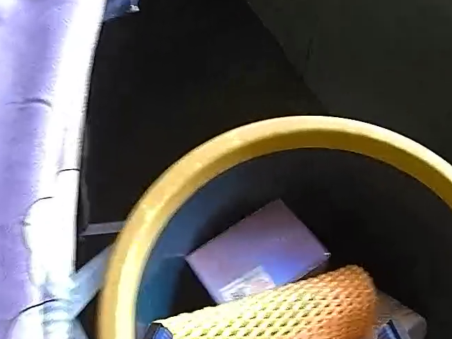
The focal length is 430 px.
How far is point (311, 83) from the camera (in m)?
0.97
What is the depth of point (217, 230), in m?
0.28
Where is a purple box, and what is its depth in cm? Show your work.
Location: (267, 249)
Opposite edges: (208, 291), (307, 228)
Size in pixels = √((307 − 208)² + (291 − 228)²) = 117 px
Real size ≈ 7.6 cm
Depth = focal length × real size / size in pixels = 430 × 7.6 / 117 = 27.9 cm
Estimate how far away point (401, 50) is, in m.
0.62
